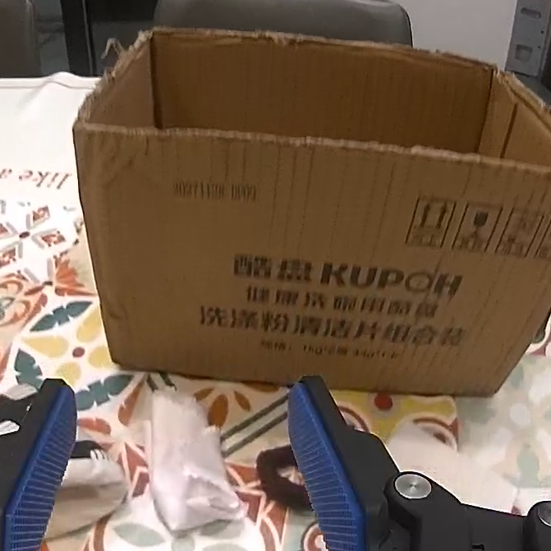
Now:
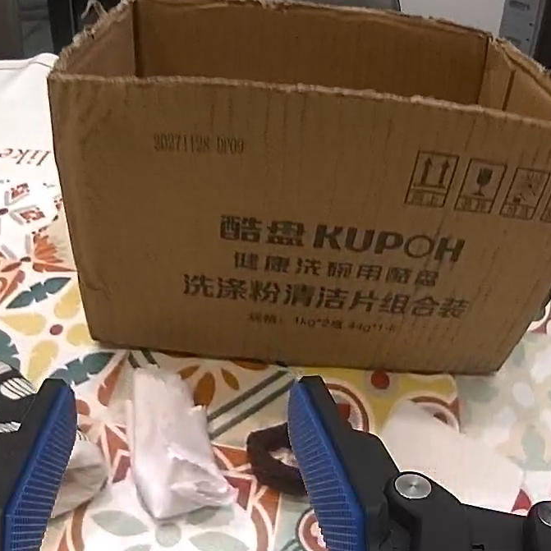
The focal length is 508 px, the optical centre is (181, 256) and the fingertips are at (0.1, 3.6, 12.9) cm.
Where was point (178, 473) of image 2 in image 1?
[193, 488]
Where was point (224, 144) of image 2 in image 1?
[238, 192]
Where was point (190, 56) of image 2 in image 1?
[204, 93]
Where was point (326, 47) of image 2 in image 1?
[335, 83]
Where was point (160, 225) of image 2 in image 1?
[178, 262]
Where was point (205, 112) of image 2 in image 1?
[220, 163]
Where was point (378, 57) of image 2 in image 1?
[385, 93]
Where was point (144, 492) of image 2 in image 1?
[161, 506]
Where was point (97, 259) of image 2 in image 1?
[119, 291]
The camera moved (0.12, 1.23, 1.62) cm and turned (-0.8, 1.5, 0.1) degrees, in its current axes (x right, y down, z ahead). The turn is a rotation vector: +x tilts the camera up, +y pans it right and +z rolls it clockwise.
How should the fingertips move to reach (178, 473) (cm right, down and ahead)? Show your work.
Same point in image 1: (193, 488)
Lens distortion: too large to triangulate
Depth ≈ 19.6 cm
Right of the camera ≈ -0.1 cm
Down from the camera ≈ 8.9 cm
Offset = (right, down, depth) - fingertips = (-0.1, 8.9, 19.6) - (0.1, 3.6, 12.9) = (-0.2, 5.3, 6.7) cm
Is that point where the fingertips would close? no
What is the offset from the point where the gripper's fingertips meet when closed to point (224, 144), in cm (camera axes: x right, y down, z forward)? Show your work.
Same point in image 1: (238, 192)
Lens distortion: small
Corrected for the turn = (238, 192) rotated by (0.8, -1.5, -0.1) degrees = (225, 185)
Disparity in y = 185 - 144 = 41 px
Pixels from centre = 185 - 256 = -71 px
Depth = (focal length × move down - pixels from centre × move ahead) / disparity = (508 × 1.23 - (-71) × 1.62) / 41 = (624.84 - (-115.02)) / 41 = 739.86 / 41 = 18.0 cm
Right of the camera = (x - centre x) × depth / focal length = (224 - 181) × 18.0 / 508 = 1.5 cm
Down from the camera = (y - centre y) × depth / focal length = (144 - 256) × 18.0 / 508 = -4.0 cm
Offset = (right, down, depth) - fingertips = (1.5, -4.0, 18.0) - (0.1, 3.6, 12.9) = (1.4, -7.6, 5.1) cm
Is that point where the fingertips would close? no
